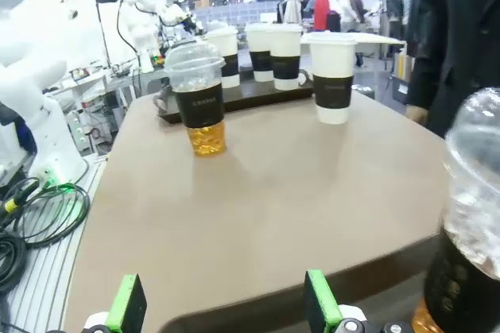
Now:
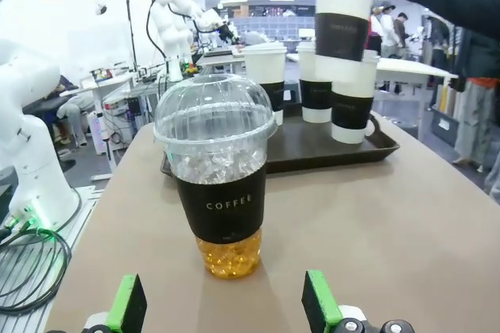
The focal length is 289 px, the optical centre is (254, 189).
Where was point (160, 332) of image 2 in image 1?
[171, 181]
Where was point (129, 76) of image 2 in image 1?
[102, 74]
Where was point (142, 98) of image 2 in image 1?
[119, 90]
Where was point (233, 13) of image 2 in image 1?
[194, 4]
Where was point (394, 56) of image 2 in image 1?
[353, 30]
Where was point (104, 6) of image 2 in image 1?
[75, 11]
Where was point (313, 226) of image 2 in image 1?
[258, 130]
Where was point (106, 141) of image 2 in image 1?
[88, 135]
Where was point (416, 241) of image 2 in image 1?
[324, 130]
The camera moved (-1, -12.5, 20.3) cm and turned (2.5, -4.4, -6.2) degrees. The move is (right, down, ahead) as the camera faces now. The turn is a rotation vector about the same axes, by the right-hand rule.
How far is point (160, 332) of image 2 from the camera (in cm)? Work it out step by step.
In image 1: (171, 181)
Lens distortion: too large to triangulate
Depth by eye: about 21.4 cm
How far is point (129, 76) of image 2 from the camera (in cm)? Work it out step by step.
In image 1: (102, 74)
Lens distortion: too large to triangulate
Depth by eye: about 204.8 cm
